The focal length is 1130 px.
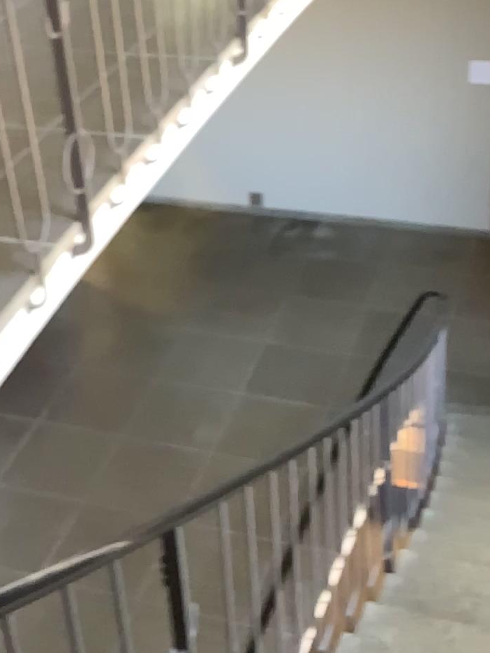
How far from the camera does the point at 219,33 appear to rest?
4020mm

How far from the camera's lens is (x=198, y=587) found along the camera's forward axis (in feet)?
8.60

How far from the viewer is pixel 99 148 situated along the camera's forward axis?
3548 millimetres

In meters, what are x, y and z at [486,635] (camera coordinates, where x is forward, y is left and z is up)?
(3.99, -0.82, -1.04)

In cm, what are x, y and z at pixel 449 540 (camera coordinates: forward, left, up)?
(484, -85, -88)

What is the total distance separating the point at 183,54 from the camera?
12.7ft

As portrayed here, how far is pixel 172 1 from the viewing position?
11.6 ft

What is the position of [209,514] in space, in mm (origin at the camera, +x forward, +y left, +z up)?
(2597, 82, -420)

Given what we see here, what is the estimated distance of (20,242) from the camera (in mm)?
3093

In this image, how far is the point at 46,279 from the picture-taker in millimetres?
2999

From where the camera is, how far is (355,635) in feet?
12.6

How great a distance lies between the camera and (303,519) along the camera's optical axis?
10.4 feet
